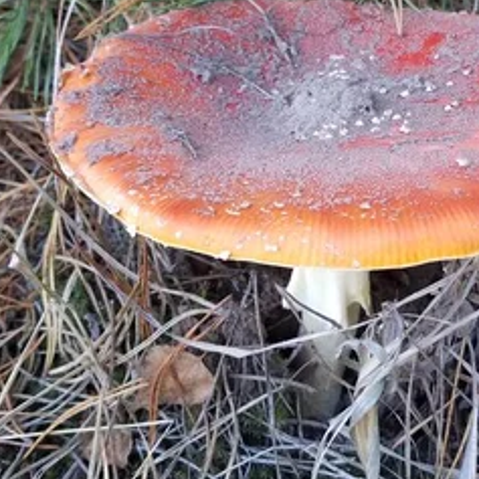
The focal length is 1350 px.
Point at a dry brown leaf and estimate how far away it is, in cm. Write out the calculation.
Location: (172, 378)
Endpoints: (142, 378), (213, 378)
Size in pixels = 213 - 142 = 71 px
Physical size ≈ 2.2 cm
Distance = focal length × physical size / size in pixels = 1350 × 2.2 / 71 = 41.8 cm
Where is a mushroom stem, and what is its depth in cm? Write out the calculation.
Location: (324, 324)
Endpoints: (322, 415), (330, 269)
Size in pixels = √((330 - 322)² + (415 - 269)²) = 146 px
Physical size ≈ 4.6 cm
Distance = focal length × physical size / size in pixels = 1350 × 4.6 / 146 = 42.5 cm
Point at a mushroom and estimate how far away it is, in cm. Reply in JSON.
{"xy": [336, 142], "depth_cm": 38.9}
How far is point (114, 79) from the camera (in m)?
0.396
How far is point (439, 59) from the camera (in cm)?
42.7
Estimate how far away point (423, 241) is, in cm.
33.8
